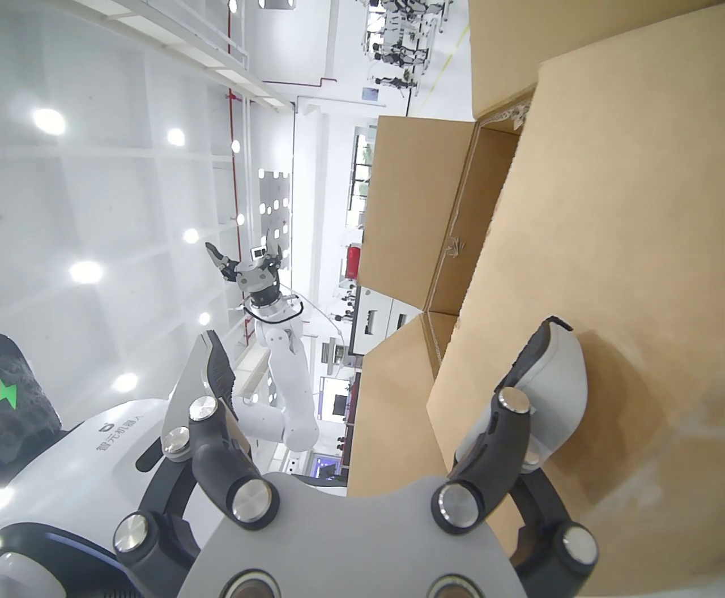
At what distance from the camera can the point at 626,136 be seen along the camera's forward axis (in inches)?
3.85

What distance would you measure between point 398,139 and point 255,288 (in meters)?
0.387

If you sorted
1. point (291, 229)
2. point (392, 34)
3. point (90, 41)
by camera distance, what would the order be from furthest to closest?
point (291, 229) → point (392, 34) → point (90, 41)

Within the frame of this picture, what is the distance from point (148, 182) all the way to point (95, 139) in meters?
0.828

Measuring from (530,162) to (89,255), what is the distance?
4.744 m

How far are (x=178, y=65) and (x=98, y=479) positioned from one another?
587.4 centimetres

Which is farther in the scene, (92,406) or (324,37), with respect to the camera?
(324,37)

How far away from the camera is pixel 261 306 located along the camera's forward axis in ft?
1.919

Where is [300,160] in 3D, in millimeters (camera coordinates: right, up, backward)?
(-1218, 2868, -5553)

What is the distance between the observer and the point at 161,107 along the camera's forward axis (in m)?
3.870

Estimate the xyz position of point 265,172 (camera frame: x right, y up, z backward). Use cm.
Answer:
(-201.3, 274.6, -580.4)

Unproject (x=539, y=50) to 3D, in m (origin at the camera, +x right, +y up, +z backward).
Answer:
(0.103, 0.144, -0.144)

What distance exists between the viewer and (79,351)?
3.265m

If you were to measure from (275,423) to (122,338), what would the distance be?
4405 millimetres

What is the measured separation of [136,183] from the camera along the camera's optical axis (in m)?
3.754

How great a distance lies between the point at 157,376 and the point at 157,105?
414.8 centimetres

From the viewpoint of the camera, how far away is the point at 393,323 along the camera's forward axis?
1076mm

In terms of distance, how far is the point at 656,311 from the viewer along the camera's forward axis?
88mm

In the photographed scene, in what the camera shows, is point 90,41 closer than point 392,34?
Yes

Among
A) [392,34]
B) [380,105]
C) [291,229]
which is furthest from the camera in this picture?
[291,229]

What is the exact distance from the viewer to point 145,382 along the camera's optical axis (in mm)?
4169

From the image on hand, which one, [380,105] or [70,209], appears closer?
[70,209]

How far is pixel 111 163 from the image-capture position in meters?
3.387
